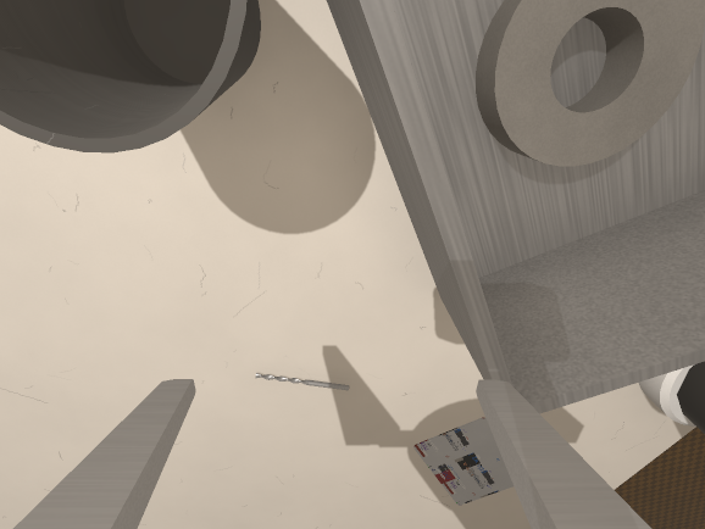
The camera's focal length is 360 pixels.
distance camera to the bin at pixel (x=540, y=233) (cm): 17.8
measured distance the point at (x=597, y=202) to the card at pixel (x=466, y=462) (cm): 19.6
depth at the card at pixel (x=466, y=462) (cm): 26.0
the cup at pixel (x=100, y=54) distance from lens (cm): 11.2
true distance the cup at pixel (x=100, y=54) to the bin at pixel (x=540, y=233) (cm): 19.1
